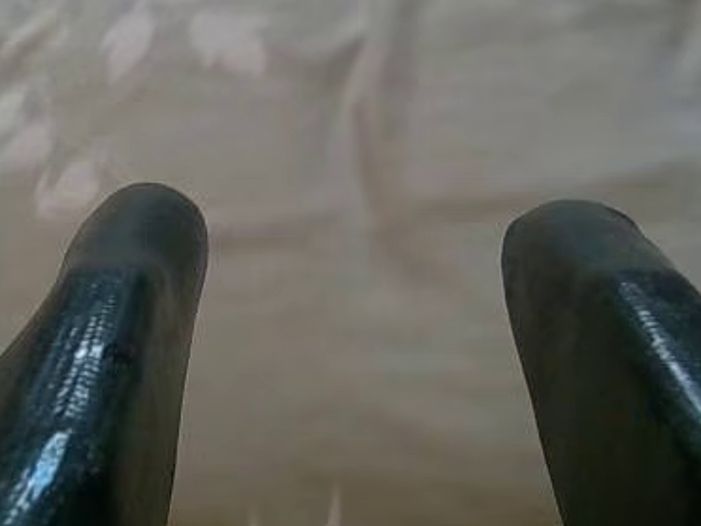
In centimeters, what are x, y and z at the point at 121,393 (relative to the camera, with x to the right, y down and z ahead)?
(-1.9, 1.1, 6.1)

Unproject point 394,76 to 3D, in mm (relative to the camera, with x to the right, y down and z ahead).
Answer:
(16, -70, 279)

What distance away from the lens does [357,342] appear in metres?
0.243

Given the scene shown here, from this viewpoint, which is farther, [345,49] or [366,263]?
[345,49]

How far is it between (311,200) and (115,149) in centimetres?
7.4

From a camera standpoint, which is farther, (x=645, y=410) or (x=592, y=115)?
(x=592, y=115)

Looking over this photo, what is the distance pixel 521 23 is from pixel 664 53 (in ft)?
0.181

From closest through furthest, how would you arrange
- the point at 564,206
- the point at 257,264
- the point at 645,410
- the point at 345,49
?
1. the point at 645,410
2. the point at 564,206
3. the point at 257,264
4. the point at 345,49

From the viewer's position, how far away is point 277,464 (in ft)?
0.763

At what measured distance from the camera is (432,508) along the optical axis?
9.20 inches

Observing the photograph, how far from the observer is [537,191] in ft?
0.866

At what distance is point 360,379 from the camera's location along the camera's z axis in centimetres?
24.0

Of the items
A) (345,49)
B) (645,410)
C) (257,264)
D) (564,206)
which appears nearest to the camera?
(645,410)

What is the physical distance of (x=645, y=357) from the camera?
0.069 metres

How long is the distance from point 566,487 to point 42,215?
214 millimetres

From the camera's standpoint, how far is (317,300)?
24.8cm

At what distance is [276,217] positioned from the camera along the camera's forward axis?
257 mm

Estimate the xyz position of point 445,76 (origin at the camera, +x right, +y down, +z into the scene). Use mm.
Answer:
(35, -70, 279)

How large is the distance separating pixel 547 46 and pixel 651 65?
1.54 inches

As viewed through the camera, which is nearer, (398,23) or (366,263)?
(366,263)

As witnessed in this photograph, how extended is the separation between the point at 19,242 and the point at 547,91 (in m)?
0.197

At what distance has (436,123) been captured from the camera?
0.272m
